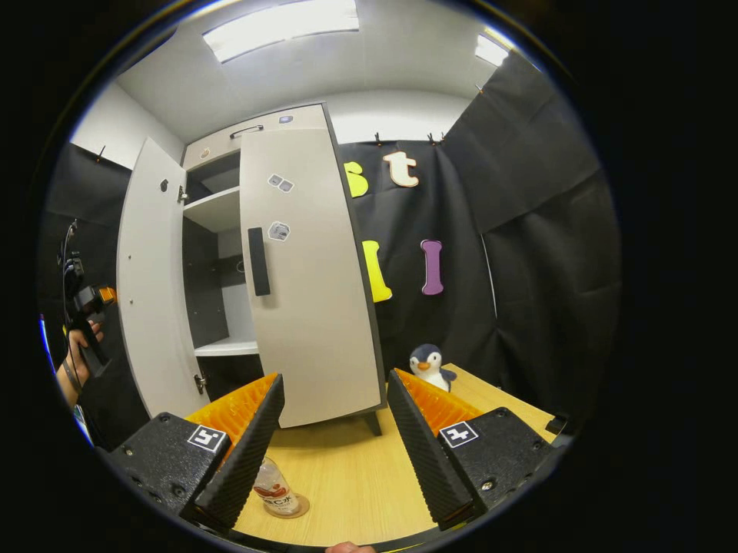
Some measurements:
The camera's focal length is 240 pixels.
The nearer to the camera, of point (x=463, y=267) and point (x=299, y=312), is point (x=299, y=312).
Relative to the camera, point (x=180, y=392) sits at a depth of 14.5 inches.
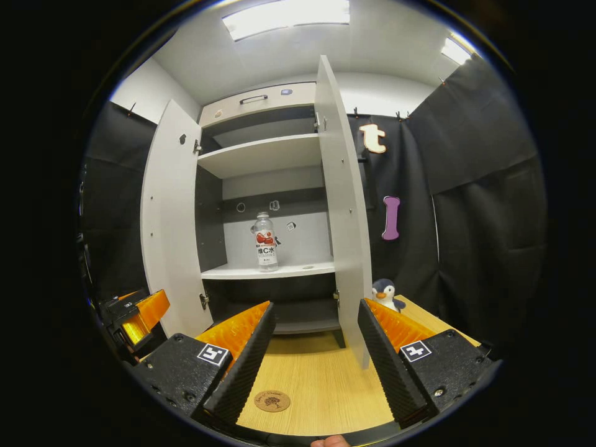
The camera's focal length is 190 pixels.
The nearer to the camera, of point (x=323, y=204) and point (x=383, y=199), is point (x=323, y=204).
Relative to the camera, point (x=238, y=303) sits at a depth of 33.6 inches.
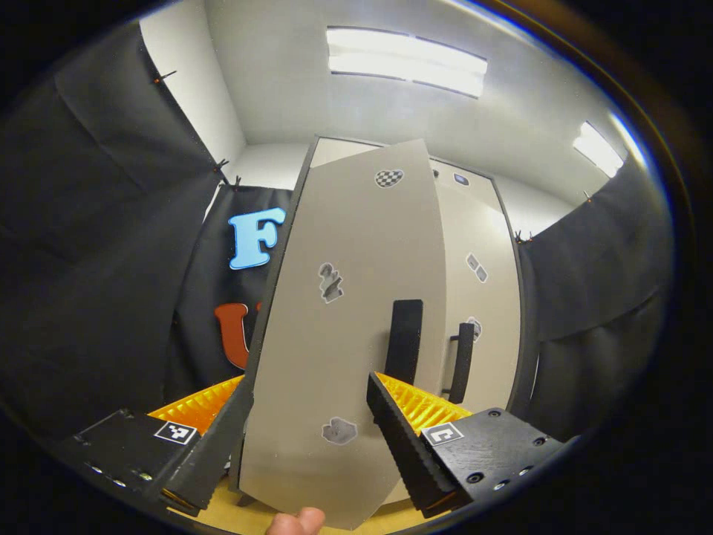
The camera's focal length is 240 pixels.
The nearer to the camera, of point (x=512, y=194) and point (x=183, y=161), is point (x=183, y=161).
Relative to the camera, point (x=232, y=154) sits at a depth of 69.9 inches.
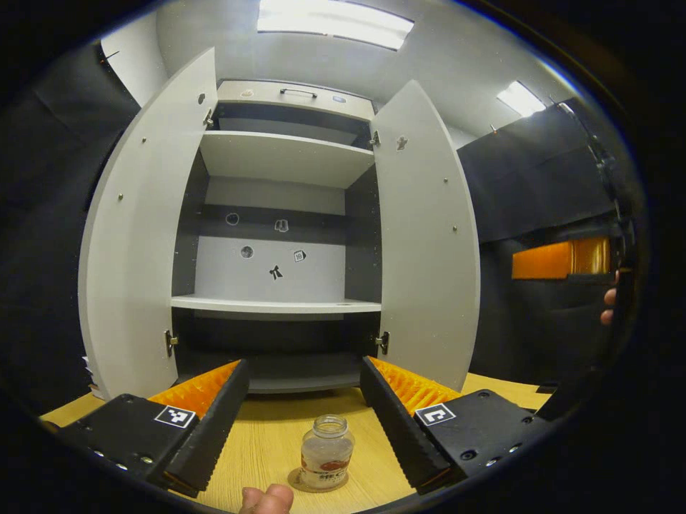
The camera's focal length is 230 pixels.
The nearer to the camera, of point (x=138, y=232) and point (x=452, y=287), is point (x=138, y=232).
Relative to the camera, point (x=341, y=245) sits at a depth of 29.8 inches.
